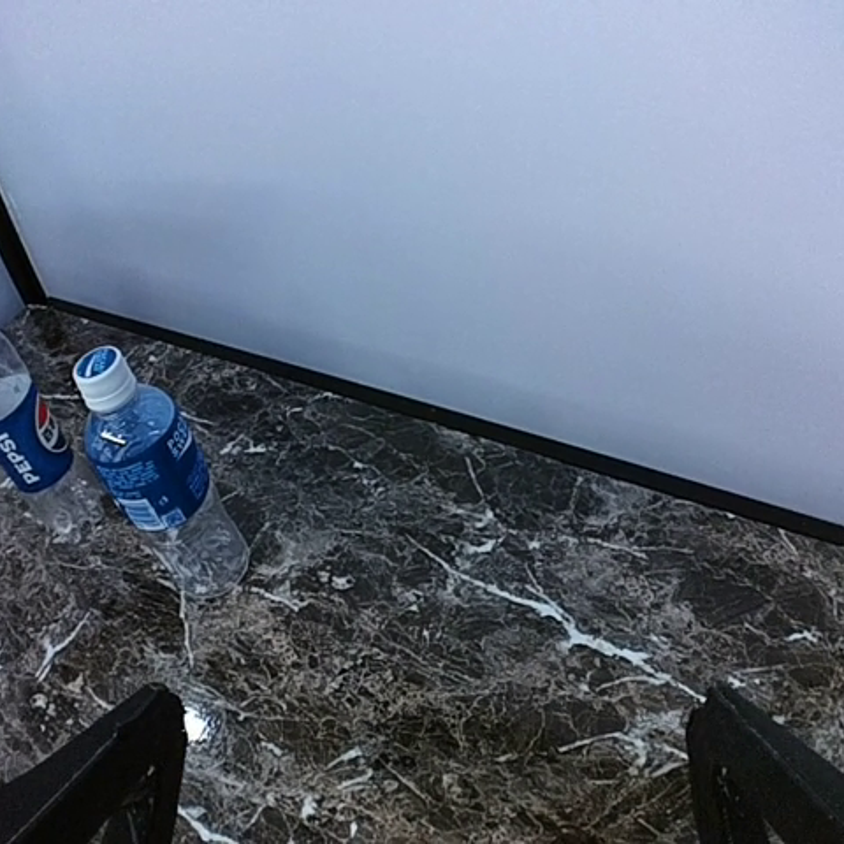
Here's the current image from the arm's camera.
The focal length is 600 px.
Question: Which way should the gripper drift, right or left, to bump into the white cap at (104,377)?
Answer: left

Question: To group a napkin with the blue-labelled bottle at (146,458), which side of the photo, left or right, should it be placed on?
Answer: left

